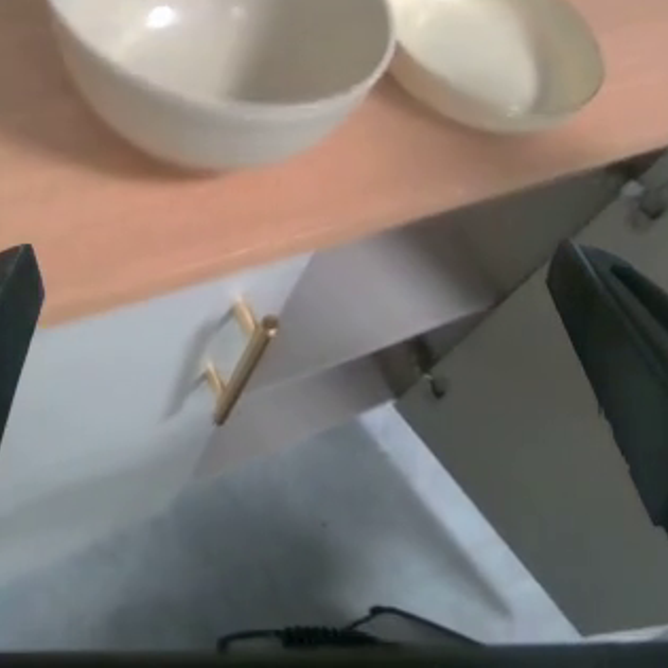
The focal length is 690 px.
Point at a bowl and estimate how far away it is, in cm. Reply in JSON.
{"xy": [223, 20], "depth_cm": 33.9}
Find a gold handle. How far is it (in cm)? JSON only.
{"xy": [230, 389], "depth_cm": 45.5}
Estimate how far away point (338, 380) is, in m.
1.02
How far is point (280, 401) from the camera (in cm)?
97.2
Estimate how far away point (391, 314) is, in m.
0.77
